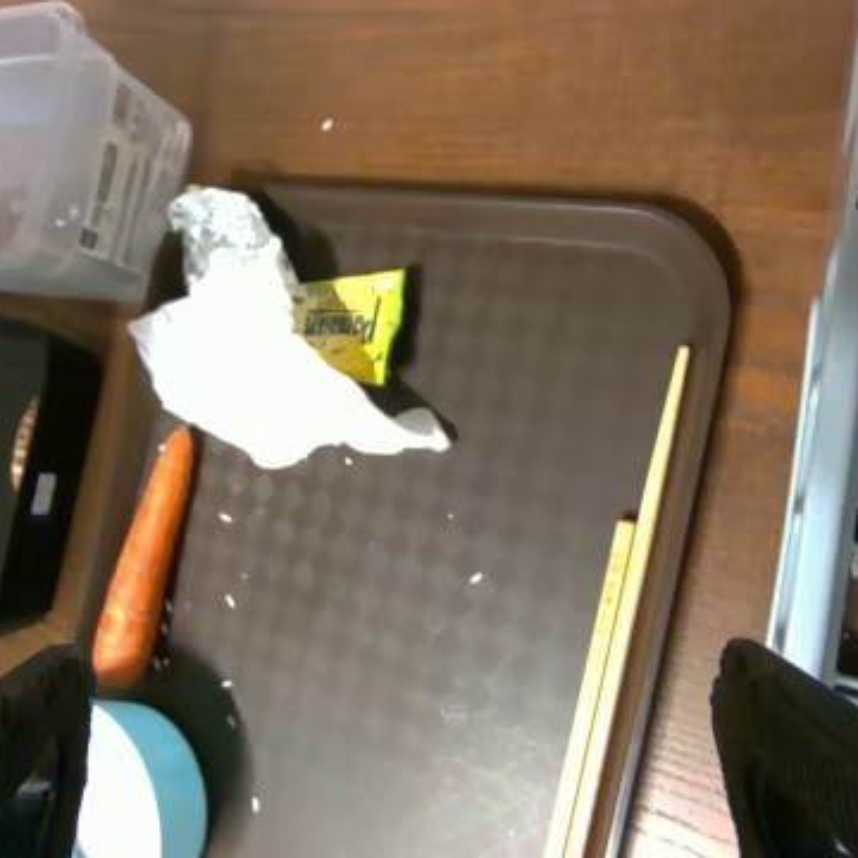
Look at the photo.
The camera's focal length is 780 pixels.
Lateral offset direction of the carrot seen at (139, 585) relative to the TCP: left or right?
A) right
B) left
B
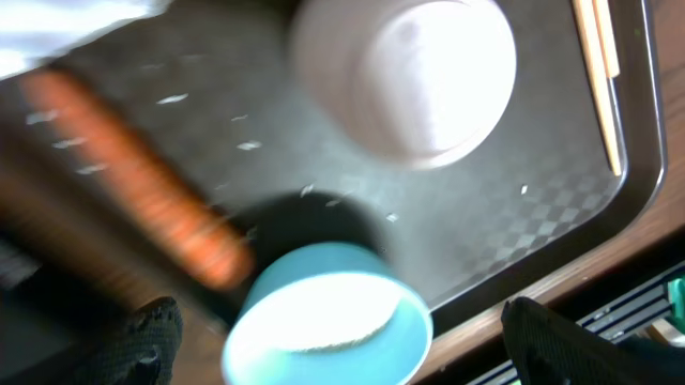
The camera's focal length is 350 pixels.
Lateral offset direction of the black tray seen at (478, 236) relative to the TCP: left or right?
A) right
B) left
A
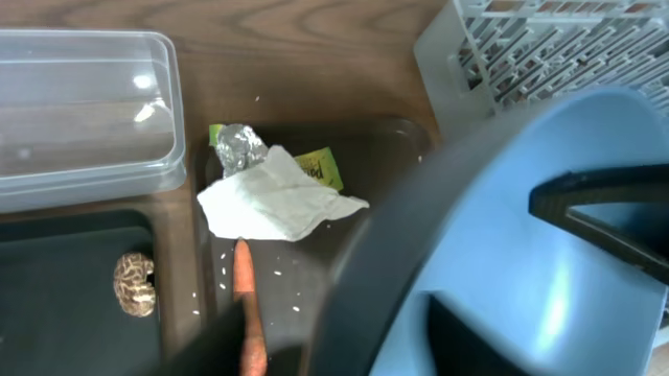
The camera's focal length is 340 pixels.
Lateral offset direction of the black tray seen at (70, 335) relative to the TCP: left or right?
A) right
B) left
B
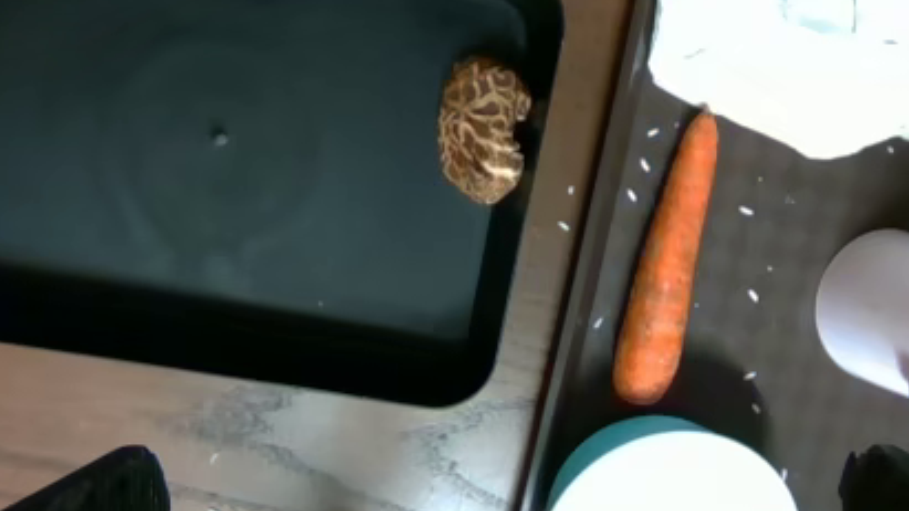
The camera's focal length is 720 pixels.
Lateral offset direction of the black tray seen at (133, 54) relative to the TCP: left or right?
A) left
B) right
A
